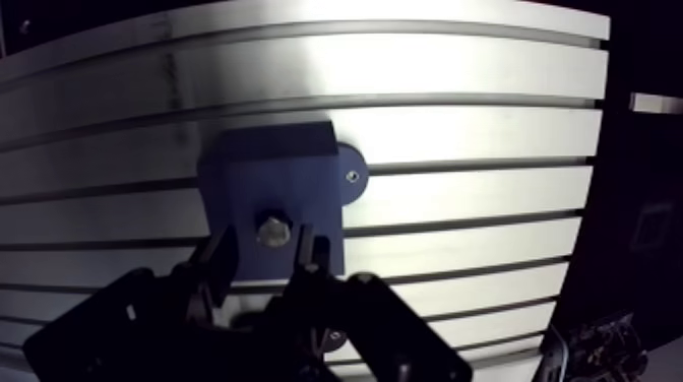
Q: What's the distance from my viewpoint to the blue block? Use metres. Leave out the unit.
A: 0.197
